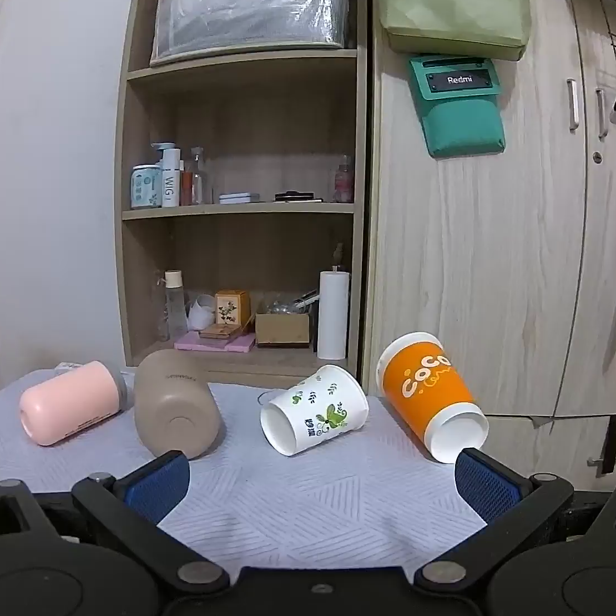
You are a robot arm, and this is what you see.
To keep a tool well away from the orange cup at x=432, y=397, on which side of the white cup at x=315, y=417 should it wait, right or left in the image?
left
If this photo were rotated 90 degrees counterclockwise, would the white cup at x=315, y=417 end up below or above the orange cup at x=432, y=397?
below
